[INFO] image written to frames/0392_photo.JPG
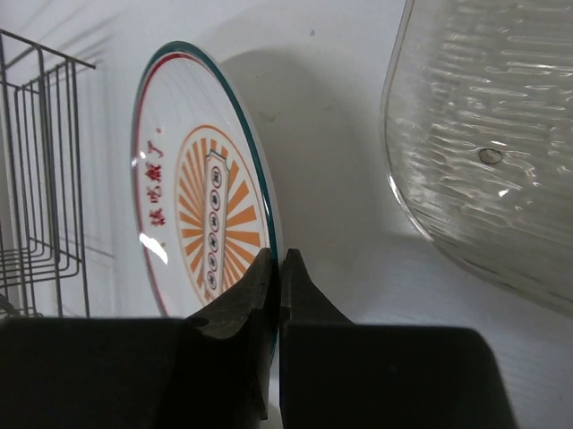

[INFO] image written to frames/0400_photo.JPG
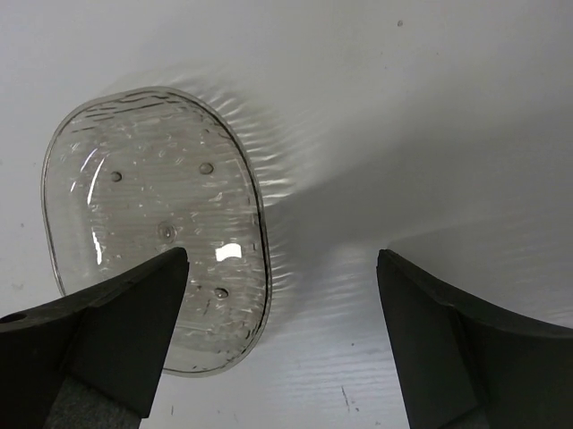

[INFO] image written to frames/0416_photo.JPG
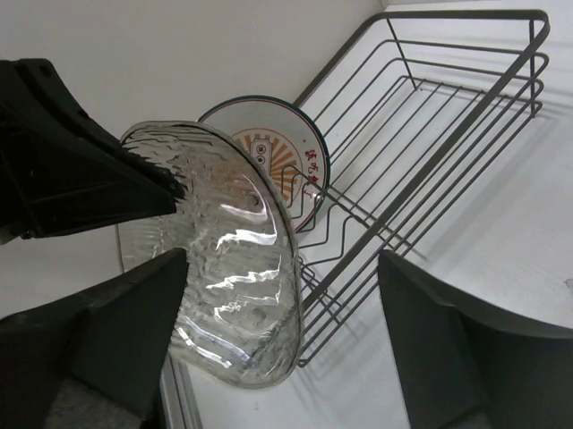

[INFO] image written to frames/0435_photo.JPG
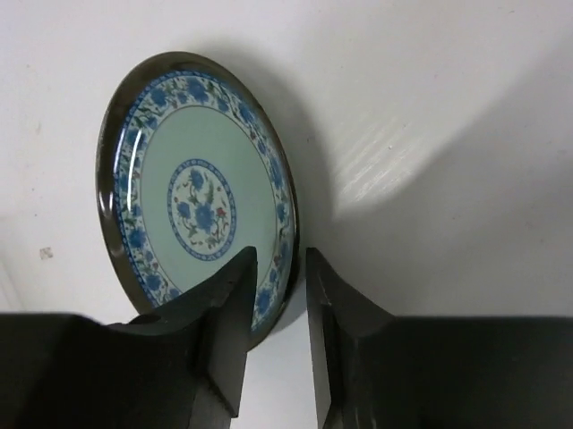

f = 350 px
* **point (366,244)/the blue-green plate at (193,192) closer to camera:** point (366,244)
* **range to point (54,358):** 3.1 centimetres
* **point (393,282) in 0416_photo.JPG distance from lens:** 12.4 centimetres
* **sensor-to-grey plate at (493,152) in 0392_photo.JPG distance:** 12.6 centimetres
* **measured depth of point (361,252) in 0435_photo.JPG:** 13.4 centimetres
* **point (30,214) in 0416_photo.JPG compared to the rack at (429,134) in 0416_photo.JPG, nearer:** point (30,214) in 0416_photo.JPG
